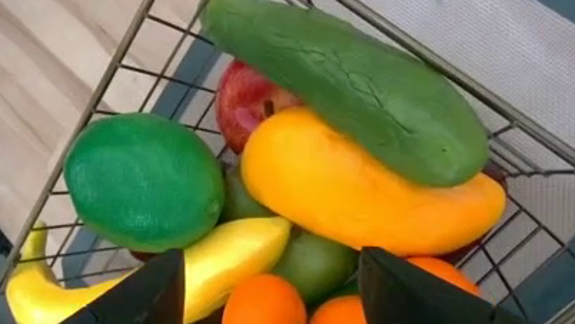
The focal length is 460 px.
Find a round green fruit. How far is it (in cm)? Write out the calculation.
Position in the image: (143, 169)
Opposite edges: (69, 155), (220, 210)
Apparent size = √((220 − 69)² + (210 − 155)²) = 161 px
Actual size ≈ 8.0 cm
Depth = focal length × actual size ÷ apparent size = 460 × 8.0 ÷ 161 = 22.9 cm
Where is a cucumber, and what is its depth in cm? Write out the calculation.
Position in the image: (369, 88)
Opposite edges: (322, 117), (376, 41)
Apparent size = √((376 − 322)² + (117 − 41)²) = 93 px
Actual size ≈ 3.5 cm
Depth = focal length × actual size ÷ apparent size = 460 × 3.5 ÷ 93 = 17.3 cm
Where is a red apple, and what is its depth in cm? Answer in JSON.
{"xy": [251, 98], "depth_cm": 25.5}
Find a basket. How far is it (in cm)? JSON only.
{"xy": [549, 171], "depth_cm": 25.7}
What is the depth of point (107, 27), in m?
0.379
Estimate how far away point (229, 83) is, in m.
0.261
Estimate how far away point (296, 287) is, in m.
0.226
